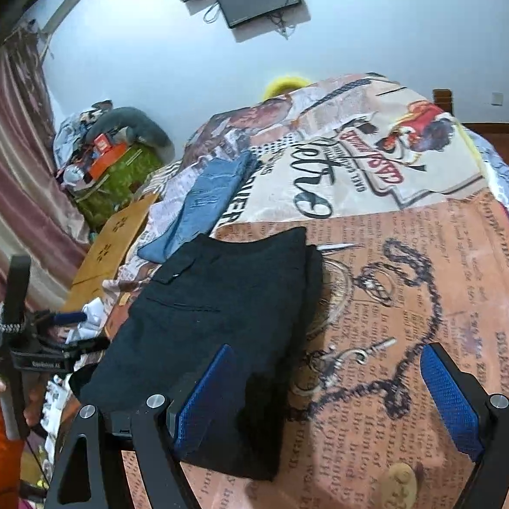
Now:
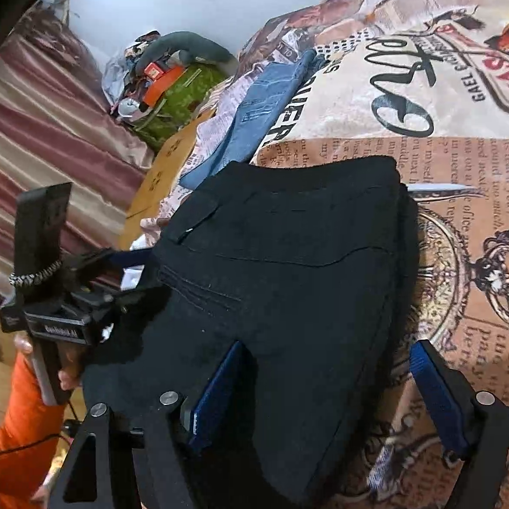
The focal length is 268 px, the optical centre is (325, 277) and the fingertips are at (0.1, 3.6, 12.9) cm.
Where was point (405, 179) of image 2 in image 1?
[315, 243]
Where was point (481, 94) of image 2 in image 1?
[363, 186]
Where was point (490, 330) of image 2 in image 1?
[368, 304]
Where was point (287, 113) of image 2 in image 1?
[235, 204]
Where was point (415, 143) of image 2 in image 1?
[321, 223]
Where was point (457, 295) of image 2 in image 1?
[347, 292]
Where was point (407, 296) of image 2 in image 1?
[320, 292]
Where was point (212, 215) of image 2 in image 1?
[190, 267]
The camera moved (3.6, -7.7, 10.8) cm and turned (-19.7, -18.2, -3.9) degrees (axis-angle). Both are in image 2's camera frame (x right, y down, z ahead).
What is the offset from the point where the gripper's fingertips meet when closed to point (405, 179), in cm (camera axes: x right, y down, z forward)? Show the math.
In image 1: (315, 243)
Lens distortion: too large to triangulate
Estimated depth ≈ 19.4 cm
Right of the camera ≈ 6.4 cm
Down from the camera ≈ -7.7 cm
From the fingertips = (right, down, depth) − fingertips = (6.4, -7.7, 19.4) − (0.1, 3.6, 12.9) = (6.3, -11.3, 6.5) cm
Between the fingers? no
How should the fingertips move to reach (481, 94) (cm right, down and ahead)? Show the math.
In image 1: (363, 186)
Lens distortion: too large to triangulate
Estimated depth ≈ 16.1 cm
Right of the camera ≈ 13.6 cm
Down from the camera ≈ -15.9 cm
From the fingertips = (right, down, depth) − fingertips = (13.6, -15.9, 16.1) − (0.1, 3.6, 12.9) = (13.5, -19.5, 3.2) cm
Between the fingers? no
